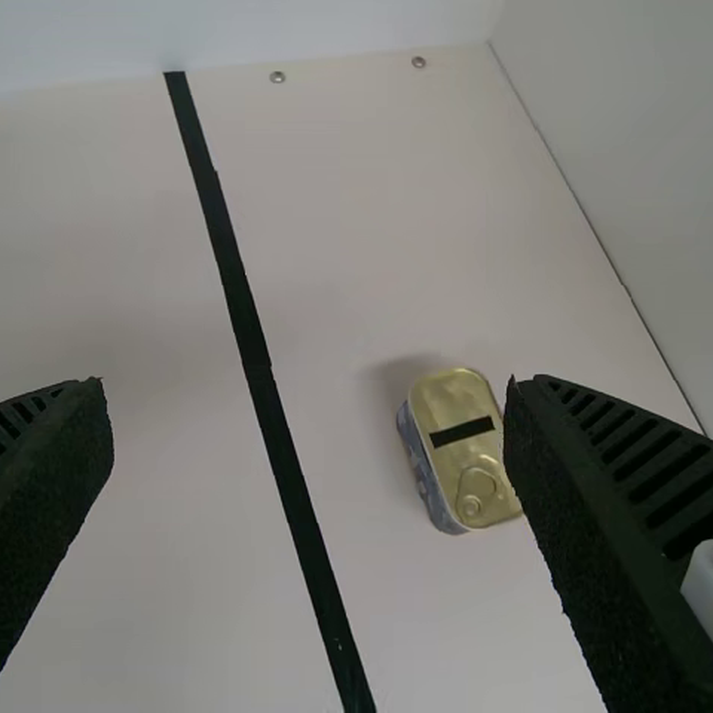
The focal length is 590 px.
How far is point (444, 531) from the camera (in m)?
0.38
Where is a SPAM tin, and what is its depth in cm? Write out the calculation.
Pixel: (452, 446)
Endpoints: (433, 373), (486, 528)
Apparent size = sqrt((486 - 433)^2 + (528 - 373)^2) = 164 px
Actual size ≈ 9.9 cm
Distance = focal length * actual size / apparent size = 590 * 9.9 / 164 = 35.6 cm
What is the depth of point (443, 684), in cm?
34.6
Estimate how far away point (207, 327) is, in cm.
41.6
